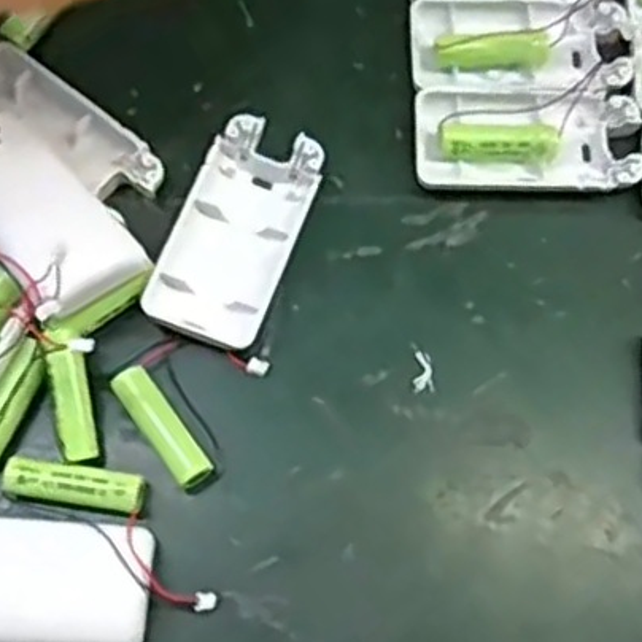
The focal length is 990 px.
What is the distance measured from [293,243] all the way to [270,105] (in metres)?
0.07

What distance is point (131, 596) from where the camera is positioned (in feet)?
1.15

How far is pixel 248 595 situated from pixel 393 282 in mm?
136

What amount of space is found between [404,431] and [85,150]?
0.18 m

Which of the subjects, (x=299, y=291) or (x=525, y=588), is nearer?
(x=525, y=588)

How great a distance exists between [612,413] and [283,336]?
0.440ft

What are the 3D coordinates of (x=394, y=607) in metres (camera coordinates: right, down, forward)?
(0.027, 0.106, 0.362)

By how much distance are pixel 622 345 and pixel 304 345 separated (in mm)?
127

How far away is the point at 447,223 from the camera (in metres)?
0.41

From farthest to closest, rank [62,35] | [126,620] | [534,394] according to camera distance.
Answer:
[62,35]
[534,394]
[126,620]

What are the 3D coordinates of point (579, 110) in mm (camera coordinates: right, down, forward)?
(112, -91, 424)

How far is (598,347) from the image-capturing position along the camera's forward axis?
392mm

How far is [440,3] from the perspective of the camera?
0.43 meters

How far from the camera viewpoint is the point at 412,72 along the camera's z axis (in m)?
0.43

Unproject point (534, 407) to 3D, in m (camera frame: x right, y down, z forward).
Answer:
(0.085, 0.034, 0.387)

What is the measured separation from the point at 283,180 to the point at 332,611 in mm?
175

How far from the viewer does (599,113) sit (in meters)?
0.42

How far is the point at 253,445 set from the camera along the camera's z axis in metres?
0.38

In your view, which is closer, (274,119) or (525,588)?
(525,588)

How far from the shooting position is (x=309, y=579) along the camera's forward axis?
1.202ft

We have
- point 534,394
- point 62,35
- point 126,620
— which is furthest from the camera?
point 62,35

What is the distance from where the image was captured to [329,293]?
0.40 m

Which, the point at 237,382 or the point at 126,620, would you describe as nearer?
the point at 126,620
